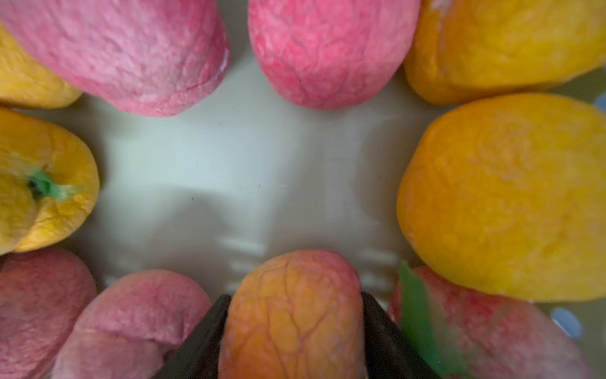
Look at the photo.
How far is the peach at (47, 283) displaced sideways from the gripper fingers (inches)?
4.5 inches to the left.
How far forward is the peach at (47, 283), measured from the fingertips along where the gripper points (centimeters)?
0.5 centimeters.
